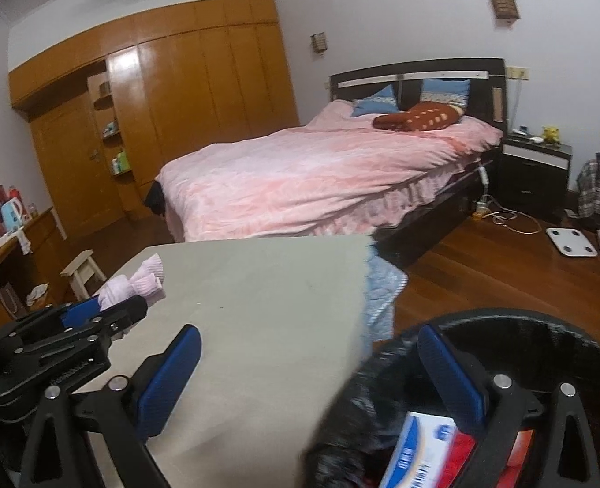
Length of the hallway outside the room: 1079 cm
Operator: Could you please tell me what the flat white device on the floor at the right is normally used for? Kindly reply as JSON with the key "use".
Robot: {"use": "weighing a person"}
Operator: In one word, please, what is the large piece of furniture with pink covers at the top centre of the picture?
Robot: Bed
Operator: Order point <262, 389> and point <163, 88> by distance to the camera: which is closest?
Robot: point <262, 389>
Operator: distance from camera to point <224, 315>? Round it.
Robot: 37 cm
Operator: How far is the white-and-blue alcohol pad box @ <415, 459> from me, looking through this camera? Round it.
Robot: 19 cm
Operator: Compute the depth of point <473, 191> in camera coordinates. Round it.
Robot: 136 cm
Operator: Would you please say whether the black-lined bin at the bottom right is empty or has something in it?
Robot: The bin has some things in it, including a white and blue box.
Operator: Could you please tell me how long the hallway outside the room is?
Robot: The hallway outside the room is 1079 cm long.
